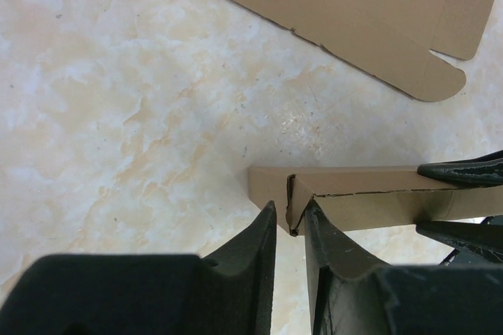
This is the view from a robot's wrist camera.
Judging by the photo, is the brown carton at x=380, y=34 left of the gripper fingertips or right of them? Answer: right
Lateral alignment with the box at x=368, y=198: which direction should the gripper move? Answer: right
would the box at x=368, y=198 travel farther from the camera or closer to it on its way to the brown carton at x=380, y=34? Answer: farther
If the robot picked up the brown carton at x=380, y=34 and carried it over to the box at x=368, y=198, would it move up or down in the image? Answer: down
